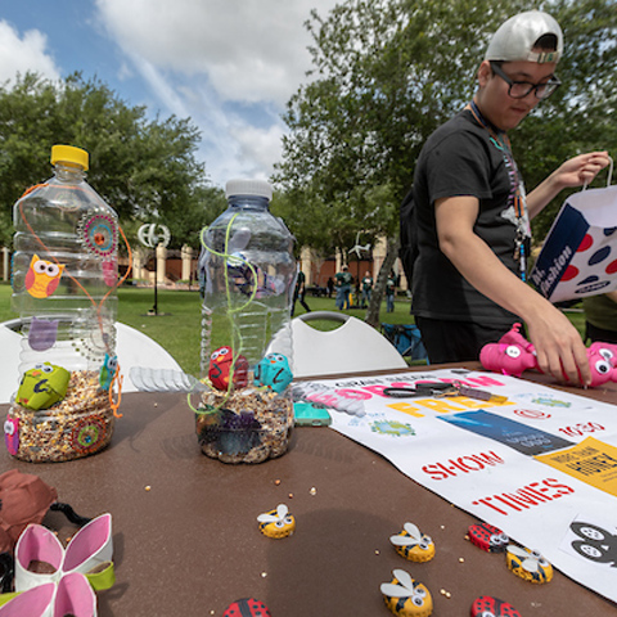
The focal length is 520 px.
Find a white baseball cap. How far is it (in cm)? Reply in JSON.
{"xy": [525, 39], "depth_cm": 125.4}
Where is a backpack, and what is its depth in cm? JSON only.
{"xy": [409, 235], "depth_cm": 165.9}
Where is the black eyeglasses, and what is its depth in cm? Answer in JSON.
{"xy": [526, 85], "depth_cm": 131.4}
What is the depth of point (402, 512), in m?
0.712
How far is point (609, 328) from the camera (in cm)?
212.7
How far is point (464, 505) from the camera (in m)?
0.721
